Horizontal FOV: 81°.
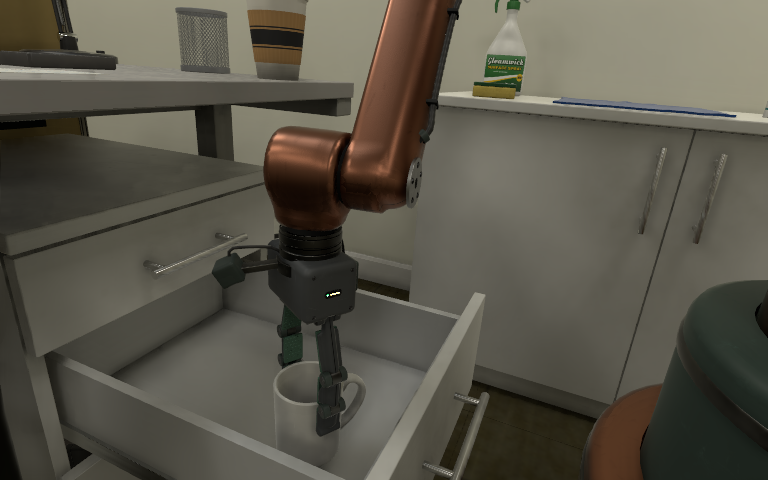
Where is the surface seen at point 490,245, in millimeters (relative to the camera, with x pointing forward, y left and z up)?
(1060, -251, -13)

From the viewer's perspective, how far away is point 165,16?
1801 millimetres

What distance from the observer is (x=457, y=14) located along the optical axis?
0.433 meters

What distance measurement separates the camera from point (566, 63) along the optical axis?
128.3 centimetres

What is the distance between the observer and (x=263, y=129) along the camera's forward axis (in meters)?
1.772

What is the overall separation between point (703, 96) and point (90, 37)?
235.1 cm

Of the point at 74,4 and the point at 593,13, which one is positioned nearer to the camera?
the point at 593,13

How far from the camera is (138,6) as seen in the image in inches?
72.50

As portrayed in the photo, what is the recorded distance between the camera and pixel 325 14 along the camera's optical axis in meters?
1.529

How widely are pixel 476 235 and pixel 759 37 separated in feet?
2.787

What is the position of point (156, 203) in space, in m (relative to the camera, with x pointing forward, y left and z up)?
(0.587, 0.297, 0.048)

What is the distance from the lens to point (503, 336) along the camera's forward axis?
1116mm

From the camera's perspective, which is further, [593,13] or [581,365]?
[593,13]

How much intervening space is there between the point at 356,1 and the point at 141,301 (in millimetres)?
1251

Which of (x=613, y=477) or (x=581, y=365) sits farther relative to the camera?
(x=581, y=365)

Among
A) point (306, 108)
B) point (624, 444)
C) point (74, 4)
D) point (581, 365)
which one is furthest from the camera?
point (74, 4)

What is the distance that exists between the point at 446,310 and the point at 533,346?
0.226 m

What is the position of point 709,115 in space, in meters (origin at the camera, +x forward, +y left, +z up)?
(0.849, -0.613, 0.235)

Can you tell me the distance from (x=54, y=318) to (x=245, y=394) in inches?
10.74

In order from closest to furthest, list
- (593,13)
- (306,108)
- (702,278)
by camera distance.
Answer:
(306,108) < (702,278) < (593,13)

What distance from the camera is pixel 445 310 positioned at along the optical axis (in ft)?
3.810

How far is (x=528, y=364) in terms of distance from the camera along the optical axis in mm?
1112

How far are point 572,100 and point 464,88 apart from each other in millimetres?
414
